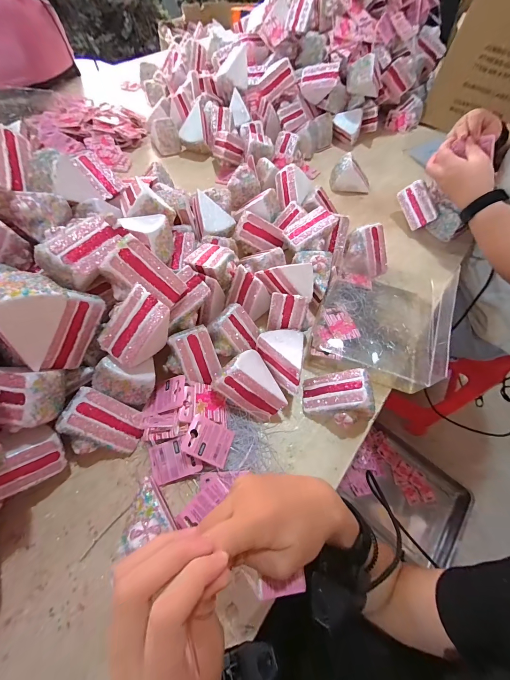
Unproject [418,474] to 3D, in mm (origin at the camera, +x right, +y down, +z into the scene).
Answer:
(580, 475, 990)

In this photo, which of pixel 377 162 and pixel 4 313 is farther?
pixel 377 162

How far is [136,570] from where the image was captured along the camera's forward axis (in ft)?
0.517

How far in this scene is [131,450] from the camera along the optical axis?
33.6 cm

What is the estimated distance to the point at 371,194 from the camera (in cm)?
63.7

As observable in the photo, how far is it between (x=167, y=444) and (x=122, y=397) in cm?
7.8

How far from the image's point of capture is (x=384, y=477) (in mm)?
992

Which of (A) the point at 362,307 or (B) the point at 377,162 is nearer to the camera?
(A) the point at 362,307

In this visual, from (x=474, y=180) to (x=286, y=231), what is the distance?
0.314m

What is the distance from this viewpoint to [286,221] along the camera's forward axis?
0.508 metres

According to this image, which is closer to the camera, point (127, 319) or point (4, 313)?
point (4, 313)

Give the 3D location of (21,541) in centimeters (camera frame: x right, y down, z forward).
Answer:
(-24.9, 21.4, 29.7)

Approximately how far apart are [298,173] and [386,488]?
102.6 centimetres

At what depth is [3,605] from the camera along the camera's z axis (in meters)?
0.271

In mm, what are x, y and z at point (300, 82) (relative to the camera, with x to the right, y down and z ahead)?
(107, -601, 654)

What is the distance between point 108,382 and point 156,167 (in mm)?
429

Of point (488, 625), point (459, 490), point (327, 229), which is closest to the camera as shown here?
point (488, 625)

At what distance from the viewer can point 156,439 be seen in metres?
0.334

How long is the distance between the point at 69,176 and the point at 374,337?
0.489 meters

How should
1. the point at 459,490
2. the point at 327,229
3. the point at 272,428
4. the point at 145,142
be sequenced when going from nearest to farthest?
the point at 272,428
the point at 327,229
the point at 145,142
the point at 459,490

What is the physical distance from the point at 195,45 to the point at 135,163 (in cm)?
43.3

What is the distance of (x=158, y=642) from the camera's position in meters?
0.141

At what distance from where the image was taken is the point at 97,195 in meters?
0.408
